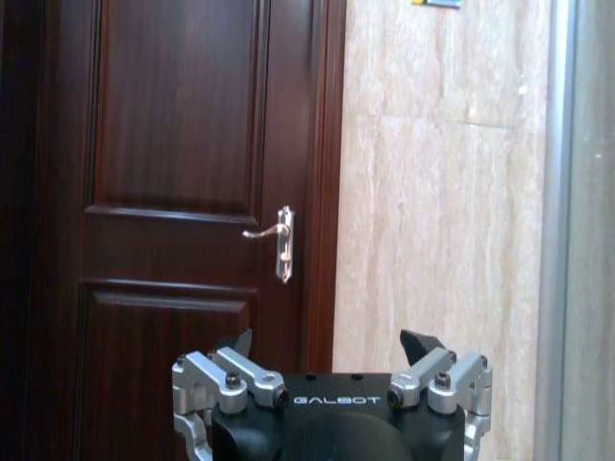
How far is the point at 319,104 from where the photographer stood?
704 millimetres

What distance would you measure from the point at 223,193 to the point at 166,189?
0.471 ft

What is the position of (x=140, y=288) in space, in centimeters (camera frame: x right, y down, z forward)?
(-43.5, 10.2, 79.4)

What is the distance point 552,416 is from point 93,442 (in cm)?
110.7

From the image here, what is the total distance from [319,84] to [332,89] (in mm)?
32

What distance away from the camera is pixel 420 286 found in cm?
72.3

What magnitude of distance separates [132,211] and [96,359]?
0.297m

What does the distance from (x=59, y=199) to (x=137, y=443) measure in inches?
20.05

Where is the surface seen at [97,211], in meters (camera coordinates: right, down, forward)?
(-0.540, -0.045, 0.783)

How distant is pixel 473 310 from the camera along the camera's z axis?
72.4cm

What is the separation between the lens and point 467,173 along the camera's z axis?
2.375 ft

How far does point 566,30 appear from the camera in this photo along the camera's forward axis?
2.334ft

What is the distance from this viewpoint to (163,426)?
2.639 feet

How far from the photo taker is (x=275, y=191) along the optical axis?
2.660 ft

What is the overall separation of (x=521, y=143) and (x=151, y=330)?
97.2cm

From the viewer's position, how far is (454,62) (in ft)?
2.377

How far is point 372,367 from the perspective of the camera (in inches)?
28.38

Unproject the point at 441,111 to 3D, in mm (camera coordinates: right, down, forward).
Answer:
(307, -217, 724)
